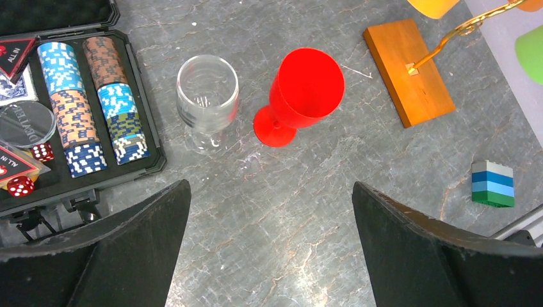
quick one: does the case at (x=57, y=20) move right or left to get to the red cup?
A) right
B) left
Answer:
A)
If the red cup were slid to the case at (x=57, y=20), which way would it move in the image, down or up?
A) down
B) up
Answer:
B)
